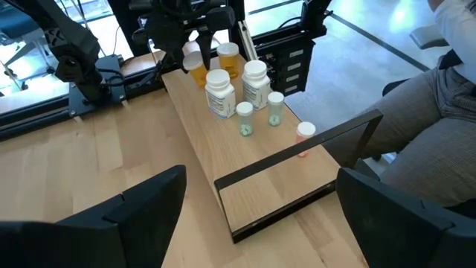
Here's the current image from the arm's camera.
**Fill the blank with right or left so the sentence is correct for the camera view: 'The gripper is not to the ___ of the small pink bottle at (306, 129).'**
right

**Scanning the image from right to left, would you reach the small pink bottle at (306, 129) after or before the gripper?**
before

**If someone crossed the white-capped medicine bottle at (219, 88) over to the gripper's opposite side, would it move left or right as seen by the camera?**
right

